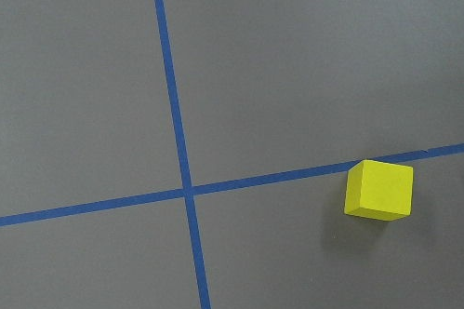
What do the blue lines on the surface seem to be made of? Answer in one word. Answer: Tape
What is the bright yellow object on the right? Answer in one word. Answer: Block
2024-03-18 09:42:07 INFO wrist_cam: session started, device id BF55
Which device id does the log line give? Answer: BF55
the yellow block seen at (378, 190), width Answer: approx. 0.065 metres
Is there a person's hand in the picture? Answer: No, there isn't.
